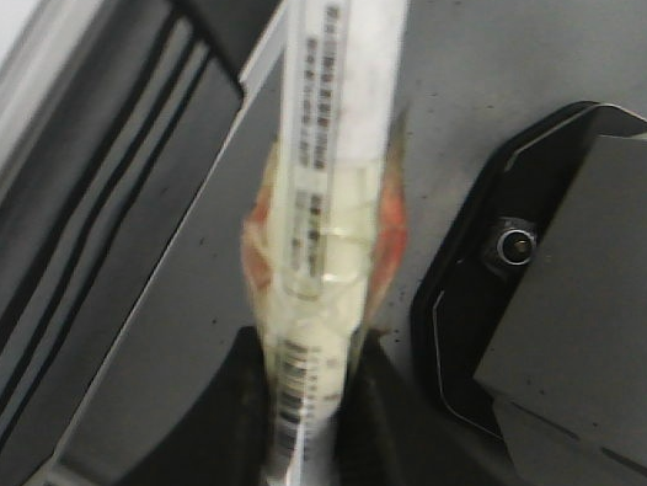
[request] Is the spot at (552, 35) nearer the camera than the spot at (620, 359) is?
[reply] No.
[request] distance camera the spot at (563, 302)
Measure in inches. Tell me briefly.
[reply] Looks like 28.7 inches.
[request] Quick one: the spot at (455, 462) or the spot at (560, 85), which is farther out from the camera? Tell me briefly.
[reply] The spot at (560, 85), I'd say.
[request] Camera distance of the spot at (594, 10) in inches? Tell me briefly.
[reply] About 38.7 inches from the camera.
[request] Please report the distance between the lens and the spot at (424, 239). Measure in inches. Tell me briefly.
[reply] Around 39.5 inches.
